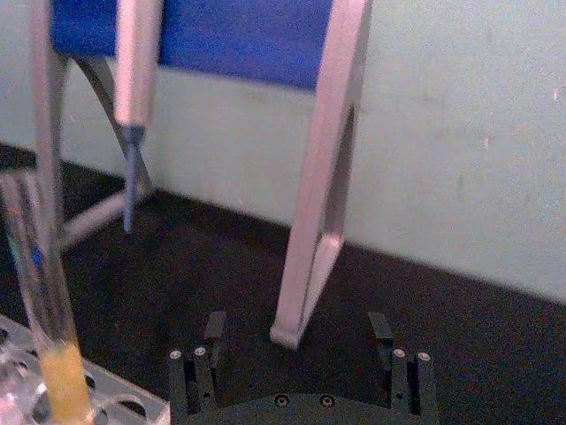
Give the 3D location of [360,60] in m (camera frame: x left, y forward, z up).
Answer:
(-0.055, 0.242, 0.106)

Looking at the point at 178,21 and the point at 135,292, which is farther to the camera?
the point at 135,292

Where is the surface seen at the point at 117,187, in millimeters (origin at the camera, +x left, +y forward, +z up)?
(242, 513, 38)

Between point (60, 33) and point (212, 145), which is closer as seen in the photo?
point (60, 33)

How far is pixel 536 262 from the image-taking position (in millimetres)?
366

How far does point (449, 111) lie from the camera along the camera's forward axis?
333mm

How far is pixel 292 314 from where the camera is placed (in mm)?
297

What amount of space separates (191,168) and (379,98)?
26.5 centimetres

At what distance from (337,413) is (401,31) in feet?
1.063

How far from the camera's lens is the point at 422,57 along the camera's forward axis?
12.55 inches

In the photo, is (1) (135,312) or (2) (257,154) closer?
(1) (135,312)

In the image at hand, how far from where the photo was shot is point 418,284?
0.377 metres

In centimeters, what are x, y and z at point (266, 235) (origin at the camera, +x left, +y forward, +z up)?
(1.8, 43.6, -2.9)

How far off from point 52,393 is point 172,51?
0.793 ft

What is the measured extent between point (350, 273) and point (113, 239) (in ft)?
0.914

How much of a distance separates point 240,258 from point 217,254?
27mm

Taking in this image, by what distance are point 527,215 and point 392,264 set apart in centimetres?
14.4

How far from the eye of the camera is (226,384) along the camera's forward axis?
10.73 inches

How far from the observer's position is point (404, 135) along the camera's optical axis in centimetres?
35.8

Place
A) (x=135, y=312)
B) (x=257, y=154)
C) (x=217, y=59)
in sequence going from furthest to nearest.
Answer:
(x=257, y=154)
(x=135, y=312)
(x=217, y=59)

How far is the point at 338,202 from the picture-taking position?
0.375m

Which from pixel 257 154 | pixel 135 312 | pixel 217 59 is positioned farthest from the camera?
pixel 257 154

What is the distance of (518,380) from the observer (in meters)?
0.288
